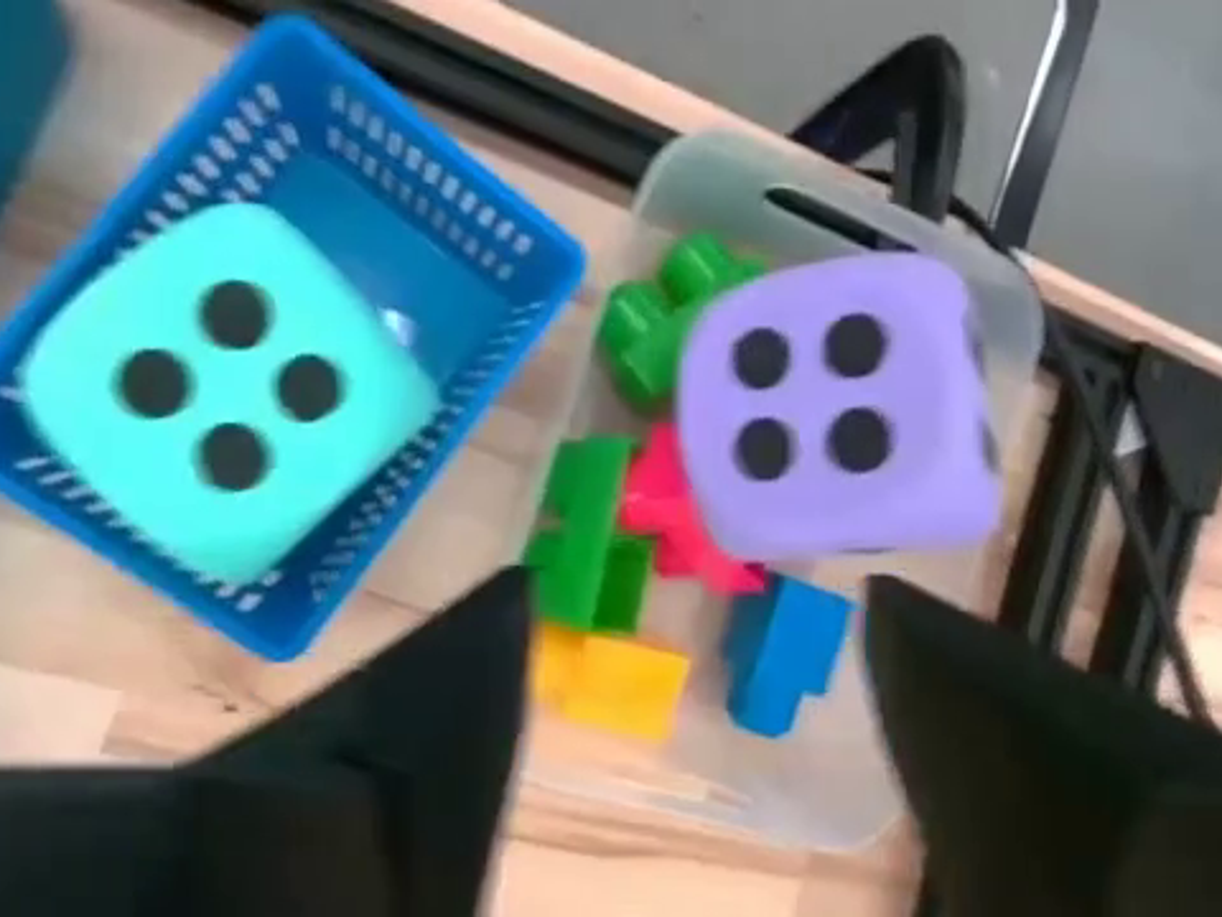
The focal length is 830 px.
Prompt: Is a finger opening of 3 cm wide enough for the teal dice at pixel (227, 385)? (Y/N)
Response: N

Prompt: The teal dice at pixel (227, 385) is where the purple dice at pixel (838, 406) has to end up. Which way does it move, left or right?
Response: left

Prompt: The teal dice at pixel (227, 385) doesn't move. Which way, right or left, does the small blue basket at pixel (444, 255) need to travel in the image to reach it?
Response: left

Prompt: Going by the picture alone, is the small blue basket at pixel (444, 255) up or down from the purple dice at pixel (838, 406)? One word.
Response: up

